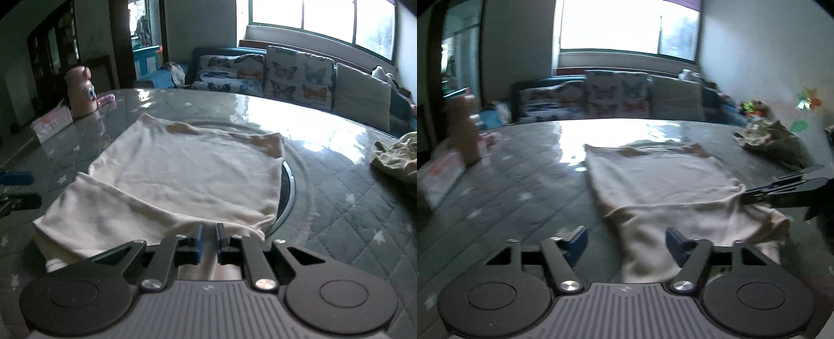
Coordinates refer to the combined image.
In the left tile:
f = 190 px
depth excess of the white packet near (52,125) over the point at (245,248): 0.299 m.
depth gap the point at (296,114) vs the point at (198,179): 0.162 m.
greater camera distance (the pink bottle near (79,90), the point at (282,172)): The pink bottle near (79,90).
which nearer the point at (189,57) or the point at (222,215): The point at (222,215).
